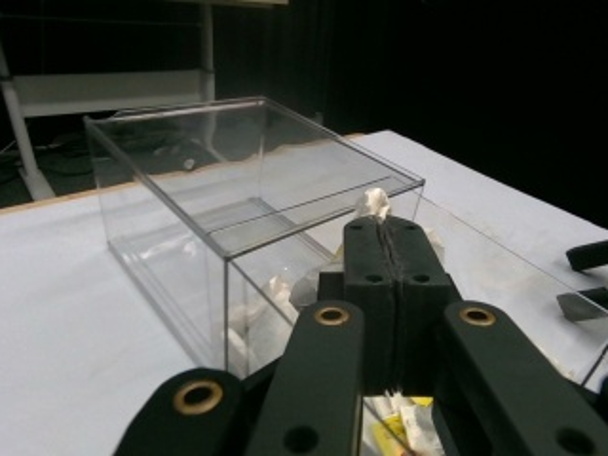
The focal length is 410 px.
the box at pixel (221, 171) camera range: 39.2 cm
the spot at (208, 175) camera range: 38.6 cm
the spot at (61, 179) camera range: 163.5 cm
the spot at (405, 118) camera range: 133.6 cm
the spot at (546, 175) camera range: 97.2 cm
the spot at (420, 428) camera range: 18.1 cm
